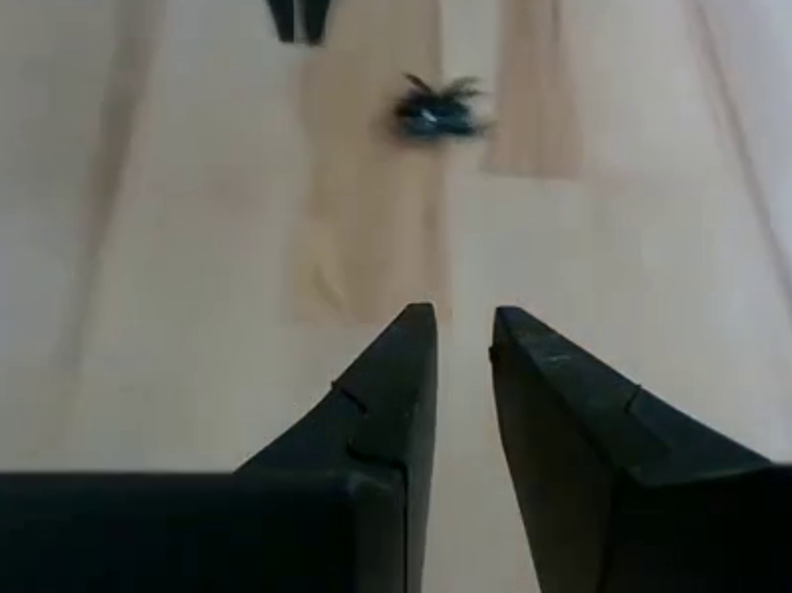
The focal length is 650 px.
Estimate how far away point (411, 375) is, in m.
0.078
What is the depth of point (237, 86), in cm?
18.9
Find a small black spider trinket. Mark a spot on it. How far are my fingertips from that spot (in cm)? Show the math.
Where the fingertips would meet: at (476, 344), depth ≈ 10.9 cm
Small black spider trinket: at (431, 110), depth ≈ 19.5 cm
Forward = object depth - fingertip depth = 19.5 - 10.9 = 8.6 cm
Right of the fingertips ≈ -0.5 cm
Down from the fingertips ≈ -5.6 cm
Total distance = √(forward² + right² + down²) = √(8.6² + (-0.5)² + (-5.6)²) = 10.3 cm
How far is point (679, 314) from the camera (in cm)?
17.8
